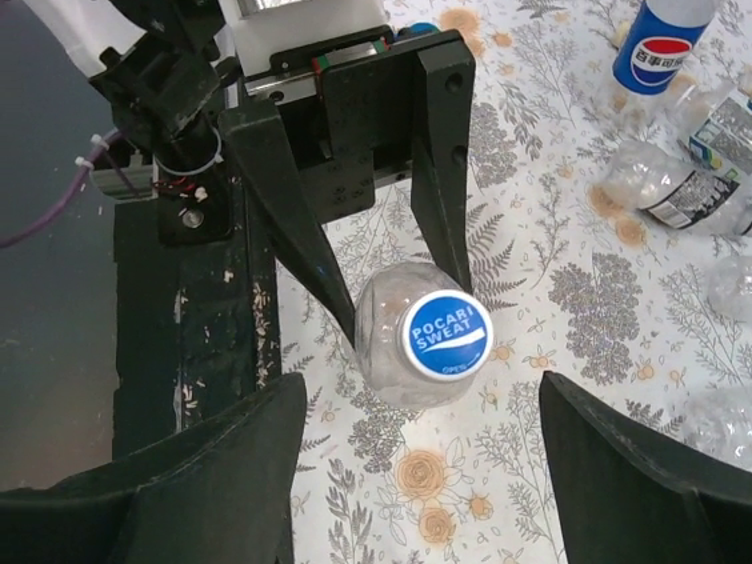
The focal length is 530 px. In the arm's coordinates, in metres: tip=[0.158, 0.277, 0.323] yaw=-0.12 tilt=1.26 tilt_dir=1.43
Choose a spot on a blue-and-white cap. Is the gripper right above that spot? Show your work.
Blue-and-white cap: at (448, 336)
Spot straight below the gripper: (410, 479)
Gap right in the picture: about 0.008 m
Gap up in the picture: about 0.017 m
Picture right, in the arm's axes = (cos(yaw), sin(yaw)) = (cos(-0.12), sin(-0.12)) = (0.993, -0.120)
Picture up, in the arm's axes = (-sin(yaw), cos(yaw)) = (0.120, 0.993)
Move = gap right * picture right + gap up * picture up = 0.008 * (0.993, -0.120) + 0.017 * (0.120, 0.993) = (0.010, 0.016) m
Target = tip + move = (0.158, 0.277) + (0.010, 0.016) = (0.168, 0.293) m
Distance to move = sqrt(0.010^2 + 0.016^2) = 0.019 m
Lined up (within 0.02 m)? 0.019 < 0.02, so yes
